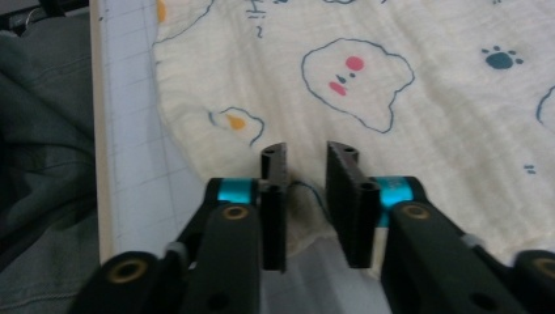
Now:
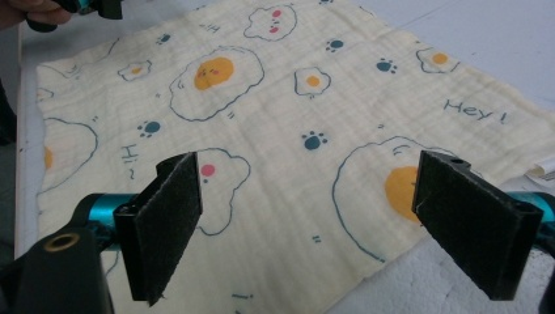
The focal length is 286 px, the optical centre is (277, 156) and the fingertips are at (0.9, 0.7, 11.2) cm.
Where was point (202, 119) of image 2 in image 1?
[343, 1]
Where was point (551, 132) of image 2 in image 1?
out of view
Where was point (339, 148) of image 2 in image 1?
[542, 74]
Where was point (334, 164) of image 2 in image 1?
[534, 92]
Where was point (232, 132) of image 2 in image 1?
[384, 23]
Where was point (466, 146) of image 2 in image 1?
out of view
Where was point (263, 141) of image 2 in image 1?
[434, 42]
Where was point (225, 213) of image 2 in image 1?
[383, 117]
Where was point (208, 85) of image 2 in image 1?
out of view
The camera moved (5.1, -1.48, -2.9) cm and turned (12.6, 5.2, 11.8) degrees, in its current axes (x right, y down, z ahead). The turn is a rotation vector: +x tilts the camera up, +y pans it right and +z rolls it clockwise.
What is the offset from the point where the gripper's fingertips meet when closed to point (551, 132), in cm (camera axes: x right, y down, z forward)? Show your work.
In image 1: out of view, so can't triangulate
Depth: about 15.7 cm
Right of the camera: about 15.2 cm
Down from the camera: about -1.3 cm
From the fingertips = (right, down, depth) - fingertips = (15.2, -1.3, 15.7) - (0.9, 0.7, 11.2) = (14.3, -2.0, 4.5) cm
Between the fingers? no
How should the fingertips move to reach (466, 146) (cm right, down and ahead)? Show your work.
In image 1: out of view, so can't triangulate
Depth: about 15.9 cm
Right of the camera = (x - centre x) * depth / focal length = (466 - 277) * 15.9 / 286 = 10.5 cm
Down from the camera = (y - centre y) * depth / focal length = (146 - 156) * 15.9 / 286 = -0.6 cm
From the fingertips = (right, down, depth) - fingertips = (10.5, -0.6, 15.9) - (0.9, 0.7, 11.2) = (9.6, -1.3, 4.7) cm
Between the fingers? no
